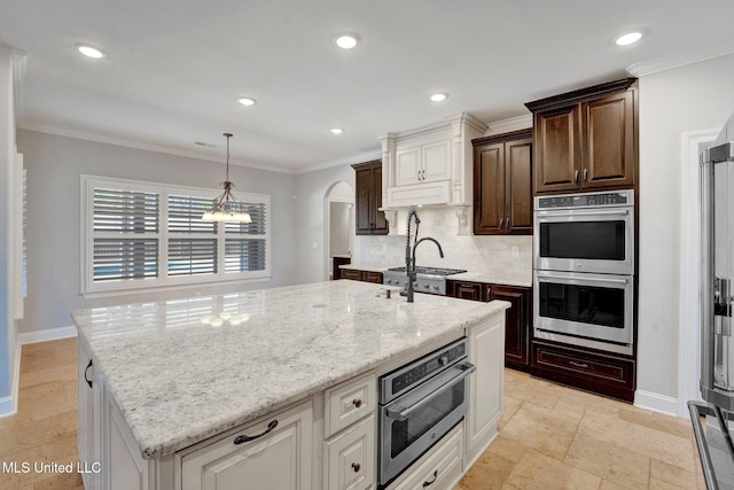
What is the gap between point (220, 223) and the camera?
596cm

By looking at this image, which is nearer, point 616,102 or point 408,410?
point 408,410

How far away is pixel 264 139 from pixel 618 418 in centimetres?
481

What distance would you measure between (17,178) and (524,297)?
4644mm

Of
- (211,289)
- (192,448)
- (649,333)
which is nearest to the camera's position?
(192,448)

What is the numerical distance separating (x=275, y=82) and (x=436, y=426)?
2.88 metres

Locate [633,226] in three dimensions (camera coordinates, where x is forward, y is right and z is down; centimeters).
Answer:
(272, 207, -14)

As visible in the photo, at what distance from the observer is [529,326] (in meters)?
3.32

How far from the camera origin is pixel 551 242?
3.13 m

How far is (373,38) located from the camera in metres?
2.35

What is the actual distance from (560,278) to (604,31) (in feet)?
6.11

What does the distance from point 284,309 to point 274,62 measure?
1.90 m

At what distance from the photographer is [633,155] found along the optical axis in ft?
8.98

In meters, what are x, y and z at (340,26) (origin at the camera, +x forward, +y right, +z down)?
(2.23, -0.17, -1.39)

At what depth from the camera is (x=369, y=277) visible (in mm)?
4805

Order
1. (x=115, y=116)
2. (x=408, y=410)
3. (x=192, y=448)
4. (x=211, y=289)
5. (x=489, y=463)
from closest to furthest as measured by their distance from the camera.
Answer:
(x=192, y=448), (x=408, y=410), (x=489, y=463), (x=115, y=116), (x=211, y=289)

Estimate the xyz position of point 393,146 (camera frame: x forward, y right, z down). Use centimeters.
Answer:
(457, 35, -129)

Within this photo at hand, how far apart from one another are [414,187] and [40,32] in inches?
136

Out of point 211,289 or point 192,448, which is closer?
point 192,448

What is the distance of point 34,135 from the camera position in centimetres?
426

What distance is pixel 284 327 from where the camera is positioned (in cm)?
165

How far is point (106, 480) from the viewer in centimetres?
125

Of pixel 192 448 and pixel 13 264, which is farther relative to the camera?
pixel 13 264
